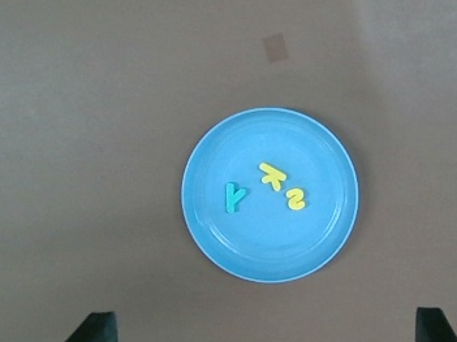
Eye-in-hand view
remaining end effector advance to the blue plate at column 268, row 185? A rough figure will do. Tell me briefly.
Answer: About 16 inches along the axis.
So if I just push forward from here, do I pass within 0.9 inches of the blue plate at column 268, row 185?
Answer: No
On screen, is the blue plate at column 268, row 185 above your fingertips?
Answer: Yes.
